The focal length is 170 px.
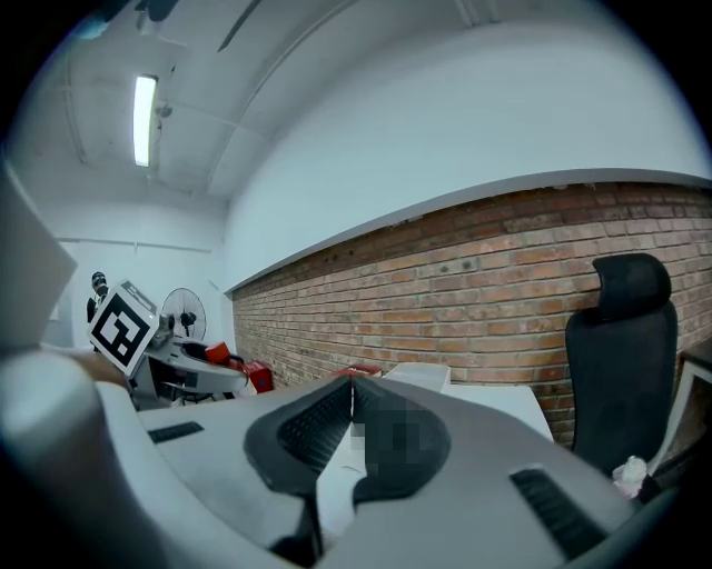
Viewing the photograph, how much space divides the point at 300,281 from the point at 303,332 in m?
0.35

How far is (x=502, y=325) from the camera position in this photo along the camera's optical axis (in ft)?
1.49

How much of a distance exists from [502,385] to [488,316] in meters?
0.26

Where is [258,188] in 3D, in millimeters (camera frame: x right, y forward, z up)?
(-983, 1394, 977)

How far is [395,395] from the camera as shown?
7.6 cm

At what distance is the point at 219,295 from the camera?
2106mm

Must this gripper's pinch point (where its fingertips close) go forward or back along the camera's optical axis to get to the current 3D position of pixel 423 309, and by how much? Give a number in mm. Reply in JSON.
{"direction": "forward", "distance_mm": 523}

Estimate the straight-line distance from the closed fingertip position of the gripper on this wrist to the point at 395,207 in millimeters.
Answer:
581

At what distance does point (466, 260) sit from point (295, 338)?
1.12 metres

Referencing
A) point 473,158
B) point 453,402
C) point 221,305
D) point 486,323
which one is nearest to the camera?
point 453,402

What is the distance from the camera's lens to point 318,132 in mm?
869

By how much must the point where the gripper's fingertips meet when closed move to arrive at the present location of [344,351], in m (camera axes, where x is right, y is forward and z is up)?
(-0.062, 0.751, -0.296)

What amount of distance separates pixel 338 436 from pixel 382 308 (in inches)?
26.22

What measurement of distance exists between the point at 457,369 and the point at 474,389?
95 millimetres

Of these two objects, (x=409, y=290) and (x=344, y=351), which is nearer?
(x=409, y=290)

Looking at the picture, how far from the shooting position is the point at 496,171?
13.99 inches

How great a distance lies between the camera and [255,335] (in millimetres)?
1598

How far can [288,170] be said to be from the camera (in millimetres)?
1044

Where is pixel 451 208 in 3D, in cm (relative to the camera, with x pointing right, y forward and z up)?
(36.2, 56.6, 30.1)

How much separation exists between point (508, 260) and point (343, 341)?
31.97 inches

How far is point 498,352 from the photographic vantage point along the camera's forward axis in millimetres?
452

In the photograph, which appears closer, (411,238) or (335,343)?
(411,238)

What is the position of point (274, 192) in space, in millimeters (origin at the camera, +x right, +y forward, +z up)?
(-659, 1153, 743)

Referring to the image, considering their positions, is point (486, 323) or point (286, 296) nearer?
point (486, 323)

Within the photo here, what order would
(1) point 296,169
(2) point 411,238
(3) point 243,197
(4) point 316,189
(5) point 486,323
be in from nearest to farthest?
1. (5) point 486,323
2. (2) point 411,238
3. (4) point 316,189
4. (1) point 296,169
5. (3) point 243,197

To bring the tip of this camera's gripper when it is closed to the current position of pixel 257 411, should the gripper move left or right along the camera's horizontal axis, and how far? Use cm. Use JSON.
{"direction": "left", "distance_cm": 3.4}

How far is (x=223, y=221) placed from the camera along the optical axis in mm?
2249
